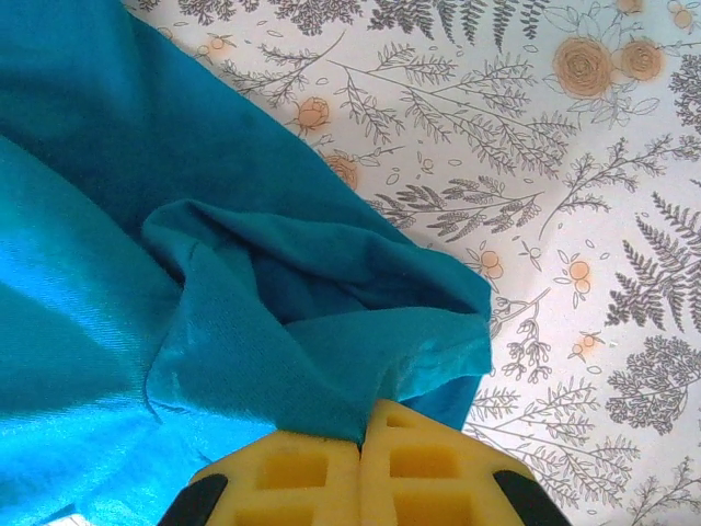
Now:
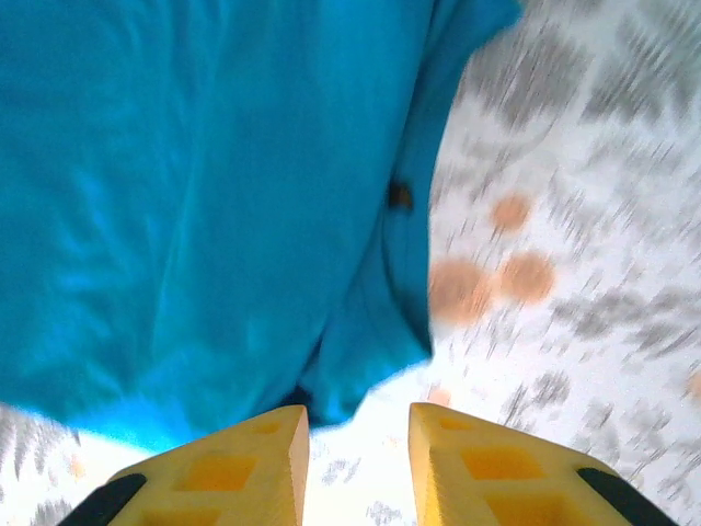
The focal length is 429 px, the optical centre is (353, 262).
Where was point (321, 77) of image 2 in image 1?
out of view
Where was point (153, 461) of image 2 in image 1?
on the gripper
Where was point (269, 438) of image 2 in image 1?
on the gripper
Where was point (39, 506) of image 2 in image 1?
out of view
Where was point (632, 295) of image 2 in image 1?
[428, 186]
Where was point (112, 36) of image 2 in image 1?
out of view
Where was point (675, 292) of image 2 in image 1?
[461, 180]
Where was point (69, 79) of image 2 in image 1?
out of view
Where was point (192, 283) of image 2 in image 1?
out of view
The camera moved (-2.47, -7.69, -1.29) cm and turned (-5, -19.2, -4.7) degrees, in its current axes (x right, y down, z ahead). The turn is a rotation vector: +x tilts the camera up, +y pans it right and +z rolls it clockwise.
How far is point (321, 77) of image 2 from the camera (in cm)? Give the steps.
Same point in image 1: out of view, so can't triangulate
Depth by eye ≈ 24.0 cm
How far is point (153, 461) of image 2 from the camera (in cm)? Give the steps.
Same point in image 1: it moves with the camera, so can't triangulate
Depth by eye ≈ 6.7 cm
